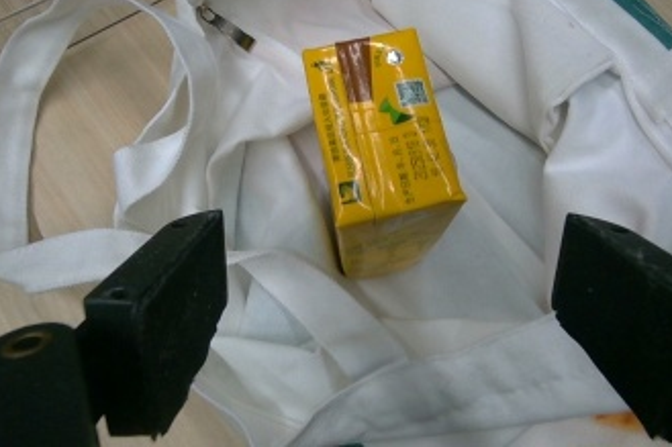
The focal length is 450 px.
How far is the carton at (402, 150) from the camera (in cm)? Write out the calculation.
Real size ≈ 3.8 cm
Edge pixels: (325, 165), (445, 142)
Apparent size = √((445 − 325)² + (165 − 142)²) = 122 px
Depth = focal length × real size / apparent size = 450 × 3.8 / 122 = 14.0 cm
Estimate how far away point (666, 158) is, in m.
0.21
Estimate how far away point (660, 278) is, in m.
0.07
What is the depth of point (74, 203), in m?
0.23
